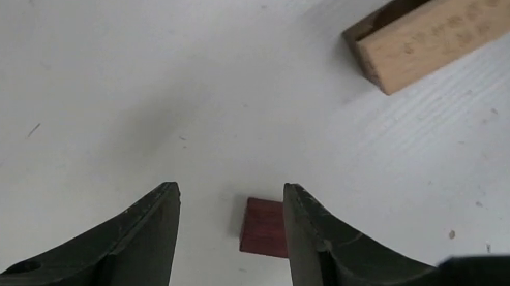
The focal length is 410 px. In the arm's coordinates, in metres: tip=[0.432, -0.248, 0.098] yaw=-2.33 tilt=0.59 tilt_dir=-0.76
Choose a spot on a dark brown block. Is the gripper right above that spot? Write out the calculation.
Dark brown block: pixel (263, 233)
Where the gripper would land: (233, 134)
Offset right in the picture ≈ 0.016 m
Offset up in the picture ≈ -0.056 m
Picture right, in the arm's axes = (cos(yaw), sin(yaw)) = (cos(-2.33), sin(-2.33)) = (-0.688, -0.725)
Picture up, in the arm's axes = (-sin(yaw), cos(yaw)) = (0.725, -0.688)
Move = offset right × picture right + offset up × picture up = 0.016 × (-0.688, -0.725) + (-0.056) × (0.725, -0.688) = (-0.052, 0.027) m
New position = tip + move = (0.432, -0.248) + (-0.052, 0.027) = (0.380, -0.221) m
Distance to move = √((-0.052)² + 0.027²) = 0.059 m
Lined up (within 0.02 m)? 0.059 ≥ 0.02, so no
